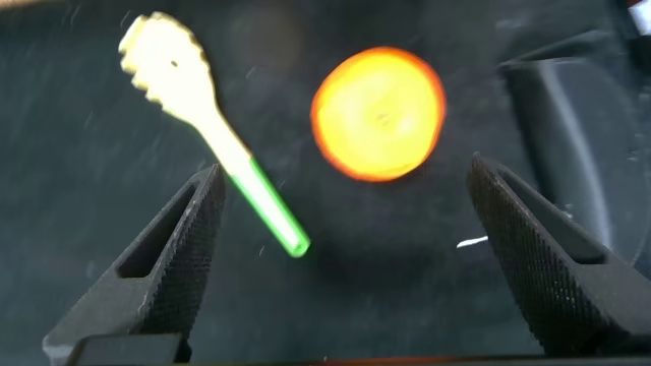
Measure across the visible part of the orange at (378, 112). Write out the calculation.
True size: about 7.2 cm
Endpoints: (335, 69), (425, 159)
Apparent size = sqrt((425 - 335)^2 + (159 - 69)^2) = 127 px
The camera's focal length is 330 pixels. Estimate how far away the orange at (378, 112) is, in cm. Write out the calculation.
Distance = focal length * true size / apparent size = 330 * 7.2 / 127 = 18.7 cm
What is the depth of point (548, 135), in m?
0.211
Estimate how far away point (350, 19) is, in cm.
21.0
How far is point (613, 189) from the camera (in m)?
0.213
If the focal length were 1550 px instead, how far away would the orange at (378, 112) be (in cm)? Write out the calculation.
Distance = focal length * true size / apparent size = 1550 * 7.2 / 127 = 87.9 cm
